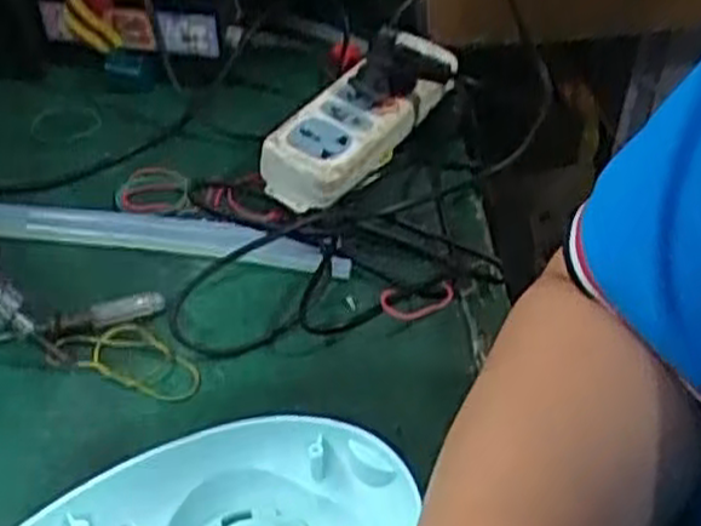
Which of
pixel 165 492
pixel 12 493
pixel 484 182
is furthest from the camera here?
pixel 484 182

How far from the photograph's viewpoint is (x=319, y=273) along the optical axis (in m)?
0.52

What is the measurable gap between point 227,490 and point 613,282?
174 millimetres

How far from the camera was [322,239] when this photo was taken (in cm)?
51.8

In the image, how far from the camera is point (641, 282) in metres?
0.32

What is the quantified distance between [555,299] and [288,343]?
17.9 cm

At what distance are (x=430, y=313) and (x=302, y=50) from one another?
0.20 m

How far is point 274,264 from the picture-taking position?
0.52m

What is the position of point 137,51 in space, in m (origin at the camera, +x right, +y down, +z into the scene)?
(-0.133, -0.132, 0.581)

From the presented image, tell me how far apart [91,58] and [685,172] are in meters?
0.41

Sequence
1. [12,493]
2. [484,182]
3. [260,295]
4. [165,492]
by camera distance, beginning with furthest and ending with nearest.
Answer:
[484,182], [260,295], [12,493], [165,492]

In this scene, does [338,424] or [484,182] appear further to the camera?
[484,182]

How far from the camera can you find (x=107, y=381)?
47.2 cm

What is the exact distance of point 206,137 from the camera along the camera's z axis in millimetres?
594

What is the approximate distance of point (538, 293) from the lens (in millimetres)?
364

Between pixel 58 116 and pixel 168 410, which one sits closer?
pixel 168 410

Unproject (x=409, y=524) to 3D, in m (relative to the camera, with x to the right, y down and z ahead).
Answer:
(0.023, 0.101, 0.363)

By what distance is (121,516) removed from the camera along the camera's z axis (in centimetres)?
36.2

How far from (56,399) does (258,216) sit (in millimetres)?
152

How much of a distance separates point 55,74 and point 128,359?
0.698 ft

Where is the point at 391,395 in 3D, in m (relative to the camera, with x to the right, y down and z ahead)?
(0.021, 0.069, 0.483)

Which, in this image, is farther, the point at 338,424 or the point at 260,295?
the point at 260,295

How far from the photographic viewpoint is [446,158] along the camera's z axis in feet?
1.93
